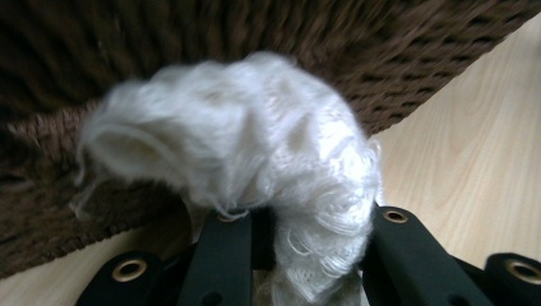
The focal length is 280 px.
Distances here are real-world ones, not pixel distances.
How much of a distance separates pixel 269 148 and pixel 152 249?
0.320 feet

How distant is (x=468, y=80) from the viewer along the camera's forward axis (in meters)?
0.209

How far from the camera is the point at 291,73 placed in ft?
0.207

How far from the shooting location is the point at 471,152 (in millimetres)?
182

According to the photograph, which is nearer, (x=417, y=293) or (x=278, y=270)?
(x=417, y=293)

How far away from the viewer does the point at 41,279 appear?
11.8cm

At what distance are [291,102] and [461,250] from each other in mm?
151

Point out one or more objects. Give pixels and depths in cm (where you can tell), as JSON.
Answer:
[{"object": "fluffy cloth", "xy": [255, 147], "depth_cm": 6.1}, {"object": "basket", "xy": [192, 51]}]

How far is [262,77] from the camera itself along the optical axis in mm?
60

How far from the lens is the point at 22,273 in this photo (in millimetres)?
118

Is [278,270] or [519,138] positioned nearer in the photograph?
[278,270]

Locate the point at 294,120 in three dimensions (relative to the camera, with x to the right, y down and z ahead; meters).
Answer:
(0.005, -0.007, 0.062)

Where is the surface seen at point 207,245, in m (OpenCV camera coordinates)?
(-0.014, 0.021, 0.062)

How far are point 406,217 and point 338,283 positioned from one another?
25 mm

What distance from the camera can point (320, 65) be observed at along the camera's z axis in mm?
69

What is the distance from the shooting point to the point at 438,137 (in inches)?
7.18

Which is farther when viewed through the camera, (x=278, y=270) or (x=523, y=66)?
(x=523, y=66)
